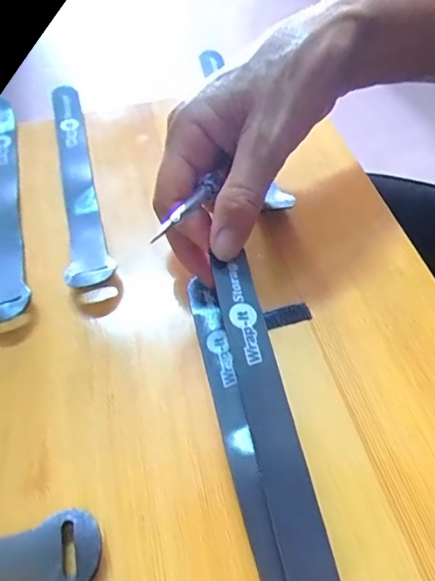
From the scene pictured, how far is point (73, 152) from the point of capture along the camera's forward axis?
310mm

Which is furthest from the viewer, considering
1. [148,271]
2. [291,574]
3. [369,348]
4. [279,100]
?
[148,271]

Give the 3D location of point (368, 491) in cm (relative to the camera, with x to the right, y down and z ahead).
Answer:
(6.5, 8.7, 19.8)

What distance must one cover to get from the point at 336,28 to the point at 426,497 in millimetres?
210

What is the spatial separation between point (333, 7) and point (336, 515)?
0.228 metres

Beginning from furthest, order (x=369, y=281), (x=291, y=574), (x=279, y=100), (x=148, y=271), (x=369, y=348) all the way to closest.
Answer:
(x=148, y=271), (x=369, y=281), (x=369, y=348), (x=279, y=100), (x=291, y=574)

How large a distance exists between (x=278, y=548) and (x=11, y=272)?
0.193 metres

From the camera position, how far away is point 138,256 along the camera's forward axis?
341 mm

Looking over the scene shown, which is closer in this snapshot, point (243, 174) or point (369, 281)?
point (243, 174)

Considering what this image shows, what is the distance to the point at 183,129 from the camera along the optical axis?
211 mm

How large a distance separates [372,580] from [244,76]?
21.7cm

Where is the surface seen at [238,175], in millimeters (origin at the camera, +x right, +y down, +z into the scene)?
(10, -53, 211)

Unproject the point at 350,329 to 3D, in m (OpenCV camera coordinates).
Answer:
(0.068, 0.020, 0.233)

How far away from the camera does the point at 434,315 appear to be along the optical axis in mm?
235

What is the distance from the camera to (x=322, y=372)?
22.7 centimetres

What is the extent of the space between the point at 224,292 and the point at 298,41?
118 mm

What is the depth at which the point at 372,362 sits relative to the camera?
0.223 meters

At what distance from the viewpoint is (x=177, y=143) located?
0.212m

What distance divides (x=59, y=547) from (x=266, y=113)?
7.79 inches

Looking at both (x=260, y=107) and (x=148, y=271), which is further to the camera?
(x=148, y=271)

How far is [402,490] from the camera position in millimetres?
196

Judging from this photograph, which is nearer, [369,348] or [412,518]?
[412,518]

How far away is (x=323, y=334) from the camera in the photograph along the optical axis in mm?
233
